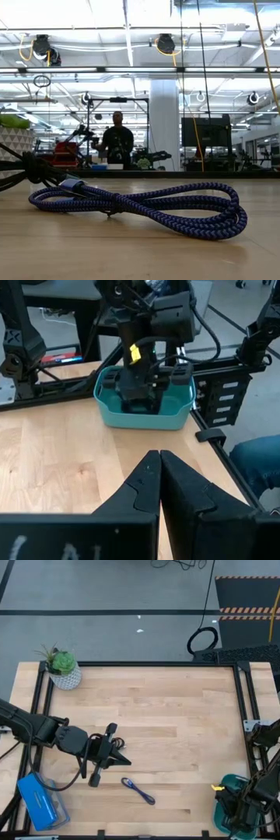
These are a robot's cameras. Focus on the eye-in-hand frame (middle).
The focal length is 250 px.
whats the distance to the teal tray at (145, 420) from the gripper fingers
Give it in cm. Approximately 40.5 centimetres
